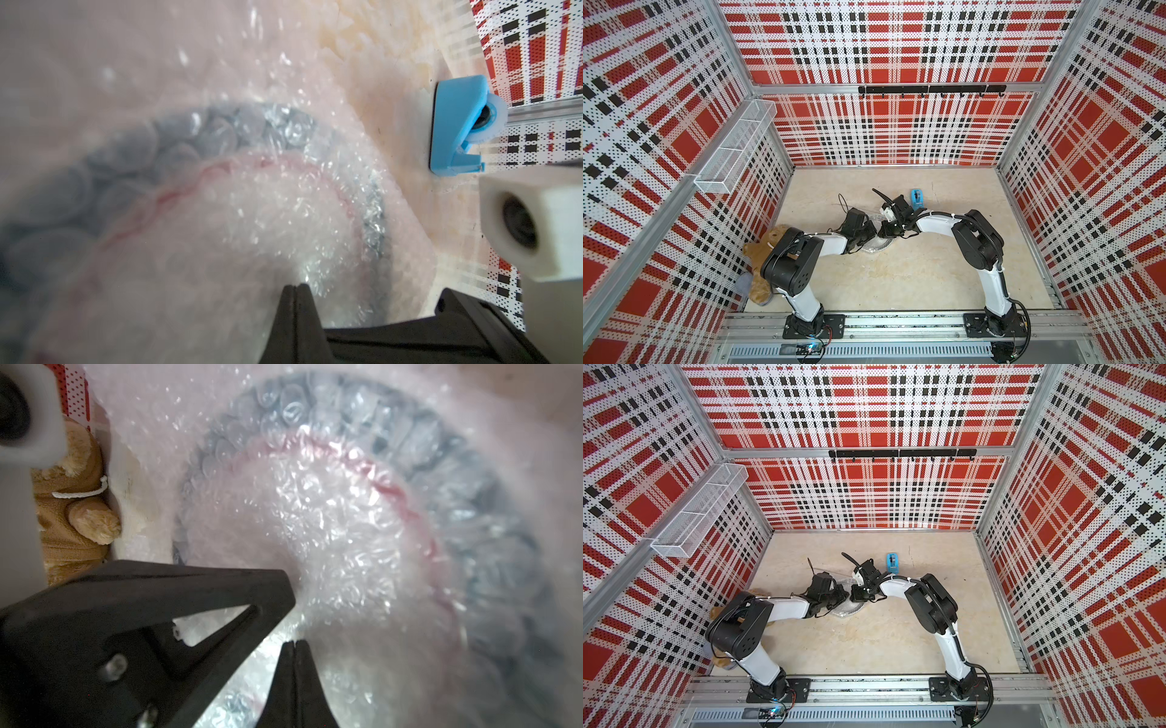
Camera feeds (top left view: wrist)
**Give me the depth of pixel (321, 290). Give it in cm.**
around 11.5 centimetres

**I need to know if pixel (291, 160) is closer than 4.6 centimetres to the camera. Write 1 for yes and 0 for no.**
0

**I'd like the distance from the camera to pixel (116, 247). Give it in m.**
around 0.061 metres

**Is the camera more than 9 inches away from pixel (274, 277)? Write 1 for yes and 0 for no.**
0

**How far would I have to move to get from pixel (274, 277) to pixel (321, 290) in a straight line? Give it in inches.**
around 1.4 inches

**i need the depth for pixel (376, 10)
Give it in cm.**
around 15.0 centimetres

